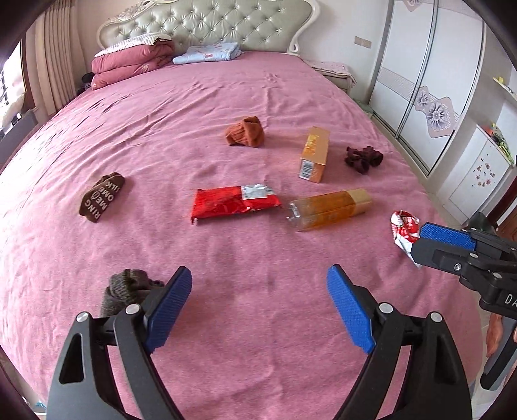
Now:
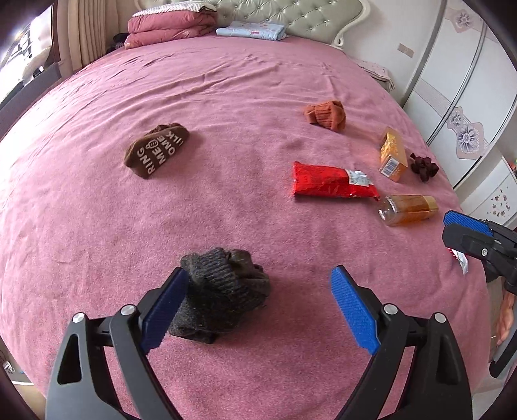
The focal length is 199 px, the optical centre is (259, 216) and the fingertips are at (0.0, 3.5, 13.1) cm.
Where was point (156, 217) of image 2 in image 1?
[100, 251]
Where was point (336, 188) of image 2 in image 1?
[233, 206]
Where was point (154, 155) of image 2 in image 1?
[97, 203]
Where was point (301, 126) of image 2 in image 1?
[220, 151]
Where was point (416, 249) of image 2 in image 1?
[336, 250]
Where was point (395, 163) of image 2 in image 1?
[310, 164]
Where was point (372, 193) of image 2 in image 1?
[271, 203]
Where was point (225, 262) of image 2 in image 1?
[123, 278]
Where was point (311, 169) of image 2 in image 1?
[207, 193]
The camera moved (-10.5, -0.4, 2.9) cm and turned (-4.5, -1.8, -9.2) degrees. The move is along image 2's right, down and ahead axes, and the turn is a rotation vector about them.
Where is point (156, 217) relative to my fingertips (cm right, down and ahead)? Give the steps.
Match in image 1: (100, 251)
Lens distortion: too large to triangulate
Depth ≈ 17.5 cm
Right of the camera ≈ -10.0 cm
Down from the camera ≈ 0.2 cm
From the fingertips = (right, down, depth) - fingertips = (-10.0, 0.2, 17.5) - (0.0, 3.5, 13.1) = (-10.0, -3.3, 4.4) cm
Between the fingers? no
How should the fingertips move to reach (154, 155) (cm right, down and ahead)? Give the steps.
Match in image 1: (97, 203)
Lens distortion: too large to triangulate
Depth ≈ 19.6 cm
Right of the camera ≈ -11.9 cm
Down from the camera ≈ -6.9 cm
From the fingertips = (right, down, depth) - fingertips = (-11.9, -6.9, 19.6) - (0.0, 3.5, 13.1) = (-11.9, -10.4, 6.5) cm
Between the fingers? no
